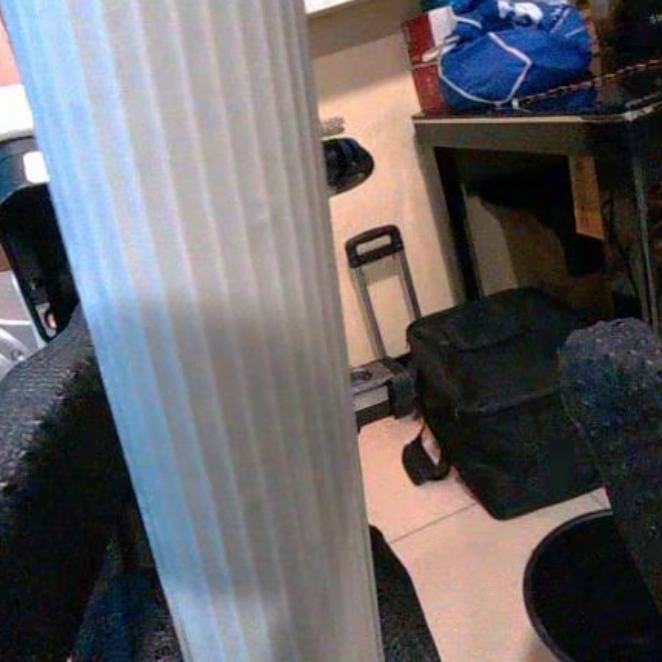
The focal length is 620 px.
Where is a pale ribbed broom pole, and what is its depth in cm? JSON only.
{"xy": [159, 31], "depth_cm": 5.5}
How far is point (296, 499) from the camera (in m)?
0.07
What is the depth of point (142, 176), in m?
0.06
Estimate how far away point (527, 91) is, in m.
1.12
